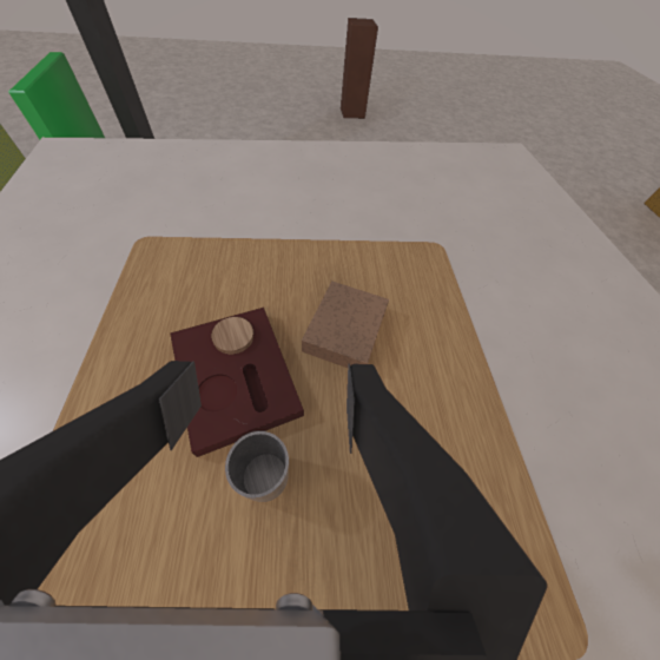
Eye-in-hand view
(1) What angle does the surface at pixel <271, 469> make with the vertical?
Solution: About 90°.
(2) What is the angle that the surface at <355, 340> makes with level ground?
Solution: About 0°.
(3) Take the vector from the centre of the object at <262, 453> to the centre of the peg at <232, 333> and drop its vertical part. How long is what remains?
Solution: About 5.1 in.
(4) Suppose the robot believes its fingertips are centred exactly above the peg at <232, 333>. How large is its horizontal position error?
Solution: About 5.2 in.
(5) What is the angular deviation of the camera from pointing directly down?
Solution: About 34°.
